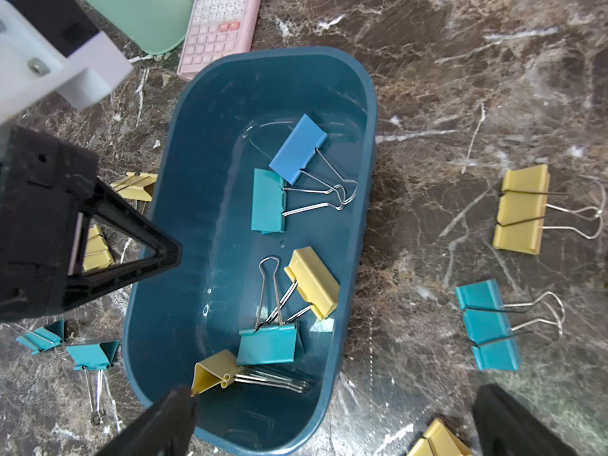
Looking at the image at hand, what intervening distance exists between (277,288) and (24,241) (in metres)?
0.162

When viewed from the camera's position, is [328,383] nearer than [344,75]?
Yes

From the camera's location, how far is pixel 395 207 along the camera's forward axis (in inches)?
8.87

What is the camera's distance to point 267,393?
0.717 ft

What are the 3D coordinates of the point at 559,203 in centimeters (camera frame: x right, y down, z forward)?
(17.0, -1.5, 18.1)

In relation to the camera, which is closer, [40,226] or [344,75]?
[40,226]

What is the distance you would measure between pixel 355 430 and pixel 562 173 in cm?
22.1

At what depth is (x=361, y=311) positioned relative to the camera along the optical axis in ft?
0.729

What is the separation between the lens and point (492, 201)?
19.7 cm

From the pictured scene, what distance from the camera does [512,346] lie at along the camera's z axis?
16.3 cm

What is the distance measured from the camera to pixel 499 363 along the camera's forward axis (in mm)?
168

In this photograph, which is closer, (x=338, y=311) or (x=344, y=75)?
(x=338, y=311)

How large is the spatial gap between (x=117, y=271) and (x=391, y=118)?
8.43 inches

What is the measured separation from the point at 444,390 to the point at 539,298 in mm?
84

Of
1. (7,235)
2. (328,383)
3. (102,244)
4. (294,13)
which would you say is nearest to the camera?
(7,235)

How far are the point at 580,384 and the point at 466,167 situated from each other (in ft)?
0.479

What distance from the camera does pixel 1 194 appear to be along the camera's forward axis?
4.43 inches

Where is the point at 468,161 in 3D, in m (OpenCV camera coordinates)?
(0.123, -0.046, 0.209)

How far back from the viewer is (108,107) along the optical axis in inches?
15.67

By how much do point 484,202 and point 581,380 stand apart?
11.7 centimetres

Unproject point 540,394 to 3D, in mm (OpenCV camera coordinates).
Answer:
(148, 97, 168)

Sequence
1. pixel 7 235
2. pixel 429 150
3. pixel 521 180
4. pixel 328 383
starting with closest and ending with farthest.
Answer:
pixel 7 235
pixel 328 383
pixel 521 180
pixel 429 150

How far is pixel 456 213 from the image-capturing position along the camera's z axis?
0.206 m
